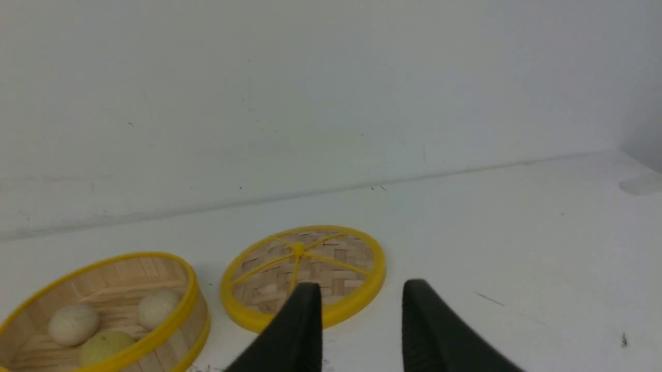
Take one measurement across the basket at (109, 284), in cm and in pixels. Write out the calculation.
Real size ≈ 22.9 cm
Opposite edges: (13, 312), (207, 312)
Size in pixels = 207 - 13 = 194 px
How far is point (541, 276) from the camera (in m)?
0.55
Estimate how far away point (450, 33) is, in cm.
73.9
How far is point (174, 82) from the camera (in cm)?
78.4
